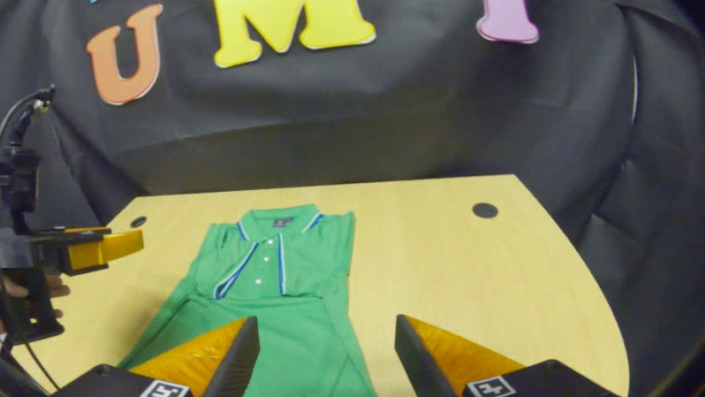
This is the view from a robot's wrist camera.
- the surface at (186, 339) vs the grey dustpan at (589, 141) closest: Not in the image
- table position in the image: (464, 271)
